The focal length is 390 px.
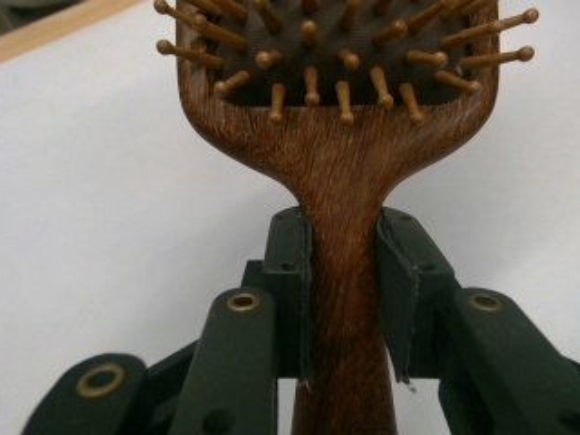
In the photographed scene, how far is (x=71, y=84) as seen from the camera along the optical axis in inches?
11.74

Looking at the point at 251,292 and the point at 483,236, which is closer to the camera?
the point at 251,292

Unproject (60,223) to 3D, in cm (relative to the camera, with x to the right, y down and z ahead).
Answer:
(-12.9, 0.4, 22.5)

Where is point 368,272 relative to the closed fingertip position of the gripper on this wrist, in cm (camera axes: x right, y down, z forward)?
(0.4, 0.4, -2.9)

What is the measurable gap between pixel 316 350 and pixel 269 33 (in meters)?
0.07

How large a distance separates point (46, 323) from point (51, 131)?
142mm

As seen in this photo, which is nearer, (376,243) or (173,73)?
(376,243)

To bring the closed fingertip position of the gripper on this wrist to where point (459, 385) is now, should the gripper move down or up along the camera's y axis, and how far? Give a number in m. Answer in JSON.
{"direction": "down", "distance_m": 0.019}

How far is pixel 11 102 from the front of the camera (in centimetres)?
29.5

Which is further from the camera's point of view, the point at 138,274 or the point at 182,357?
the point at 138,274

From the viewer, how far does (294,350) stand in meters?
0.07

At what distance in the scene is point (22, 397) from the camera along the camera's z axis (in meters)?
0.17

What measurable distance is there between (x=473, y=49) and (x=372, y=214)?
41 mm

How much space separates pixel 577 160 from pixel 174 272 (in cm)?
21.6

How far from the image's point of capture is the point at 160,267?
0.20 m

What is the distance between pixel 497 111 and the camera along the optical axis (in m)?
0.23

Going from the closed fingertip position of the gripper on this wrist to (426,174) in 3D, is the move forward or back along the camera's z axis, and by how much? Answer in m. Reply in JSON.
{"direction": "forward", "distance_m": 0.095}

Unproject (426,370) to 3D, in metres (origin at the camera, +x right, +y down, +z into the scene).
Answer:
(0.025, 0.028, 0.071)

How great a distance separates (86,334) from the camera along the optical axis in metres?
0.19

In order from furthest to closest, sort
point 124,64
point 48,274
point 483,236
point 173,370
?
point 124,64
point 48,274
point 483,236
point 173,370

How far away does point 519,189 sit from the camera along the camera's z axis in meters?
0.20

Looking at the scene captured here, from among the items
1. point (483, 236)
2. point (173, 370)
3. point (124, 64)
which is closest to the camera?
point (173, 370)

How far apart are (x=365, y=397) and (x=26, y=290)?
19.2cm

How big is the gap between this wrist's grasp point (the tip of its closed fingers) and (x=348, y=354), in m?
0.04

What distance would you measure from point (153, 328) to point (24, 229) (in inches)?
4.23

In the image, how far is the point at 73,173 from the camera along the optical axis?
0.806 ft

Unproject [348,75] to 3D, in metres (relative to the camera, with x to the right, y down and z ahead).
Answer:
(0.012, -0.030, 0.082)
